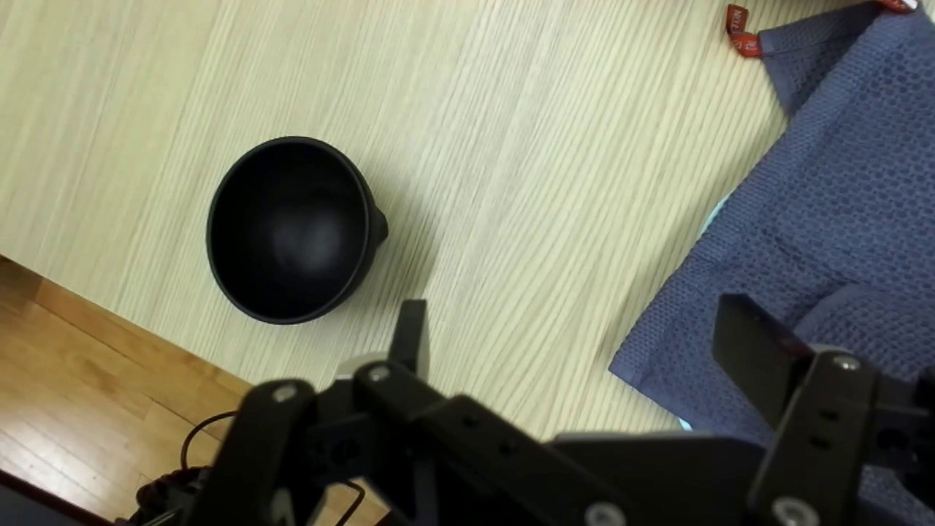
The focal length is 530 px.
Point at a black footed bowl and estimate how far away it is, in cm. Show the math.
Position in the image: (296, 221)
Opposite edges: (226, 295), (355, 166)
Apparent size = sqrt((355 - 226)**2 + (295 - 166)**2) = 182 px
Real size ~ 12.3 cm
Depth = focal length * real size / apparent size = 530 * 12.3 / 182 = 35.8 cm
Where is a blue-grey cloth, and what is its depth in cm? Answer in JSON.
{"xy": [816, 243], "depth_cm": 28.3}
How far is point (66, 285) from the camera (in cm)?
47.2
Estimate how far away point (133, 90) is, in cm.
46.9
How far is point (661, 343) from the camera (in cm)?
30.4
